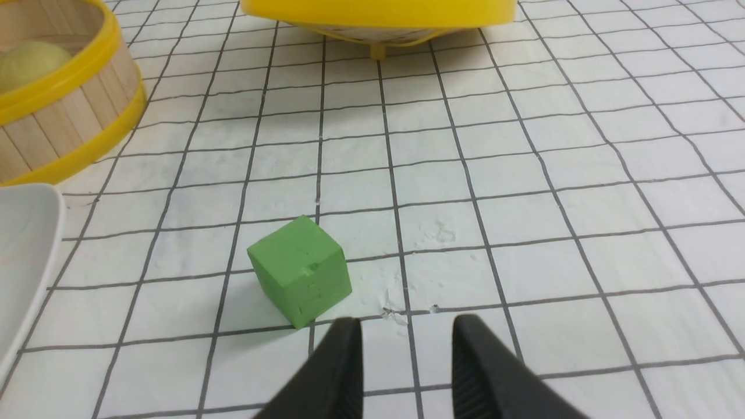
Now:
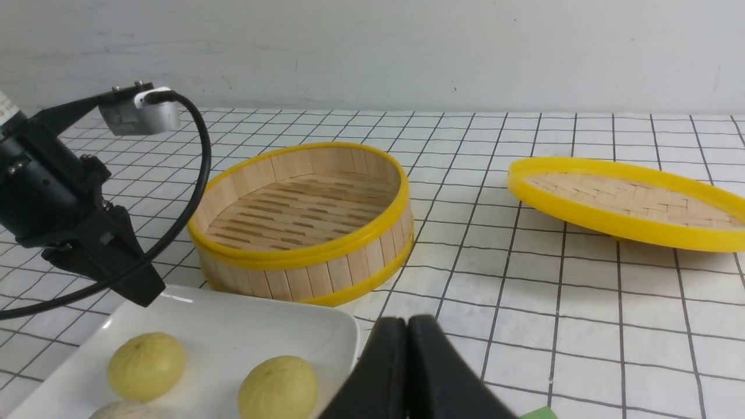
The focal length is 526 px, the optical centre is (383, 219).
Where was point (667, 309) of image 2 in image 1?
[430, 111]
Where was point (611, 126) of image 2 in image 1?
out of view
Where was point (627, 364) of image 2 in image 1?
[396, 167]
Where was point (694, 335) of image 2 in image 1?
[457, 127]
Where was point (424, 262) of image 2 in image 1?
[160, 119]
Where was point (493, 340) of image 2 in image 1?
[251, 179]
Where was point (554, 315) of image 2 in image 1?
[317, 141]
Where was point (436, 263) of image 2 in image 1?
[175, 118]
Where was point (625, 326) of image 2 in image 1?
[391, 134]
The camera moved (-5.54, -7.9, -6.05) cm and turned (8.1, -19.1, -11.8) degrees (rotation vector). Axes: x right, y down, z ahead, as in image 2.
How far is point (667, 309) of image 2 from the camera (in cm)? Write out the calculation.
Match in image 1: (430, 111)
Lens distortion: small
With the camera's turn undone = (430, 111) rotated by (-8.1, 19.1, 11.8) degrees = (632, 212)
Parallax in y = 212 - 309 = -97 px
Pixels from centre = 212 - 219 = -7 px
Depth = (focal length · move down - pixels from centre · move ahead) / parallax = (526 · (-7.9) - (-7) · (-6.05)) / (-97) = (-4155.4 - 42.35) / (-97) = -4197.75 / (-97) = 43.3 cm
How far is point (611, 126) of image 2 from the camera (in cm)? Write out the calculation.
Match in image 1: out of view, so can't triangulate
Estimated depth ≈ 73.1 cm
